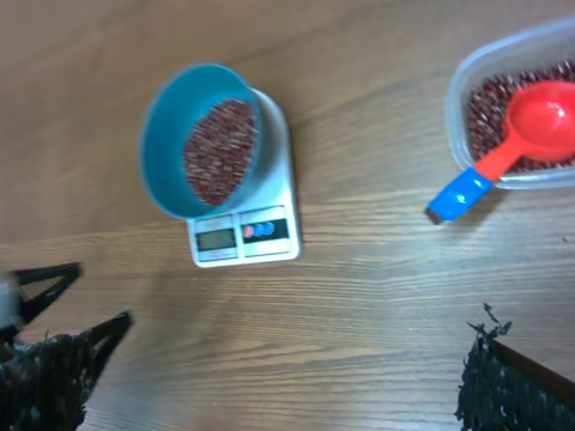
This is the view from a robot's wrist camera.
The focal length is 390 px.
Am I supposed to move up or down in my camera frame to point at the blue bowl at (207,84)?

Up.

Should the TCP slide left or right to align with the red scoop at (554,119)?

Right.

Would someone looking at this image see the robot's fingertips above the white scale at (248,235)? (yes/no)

No.

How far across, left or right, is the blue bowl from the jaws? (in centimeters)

8.6 cm to the left.

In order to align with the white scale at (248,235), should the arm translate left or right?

Left.

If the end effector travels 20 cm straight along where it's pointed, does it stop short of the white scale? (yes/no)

Yes.

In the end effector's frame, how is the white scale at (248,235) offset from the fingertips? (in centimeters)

4.2 cm to the left, 14.9 cm down, 34.8 cm forward.

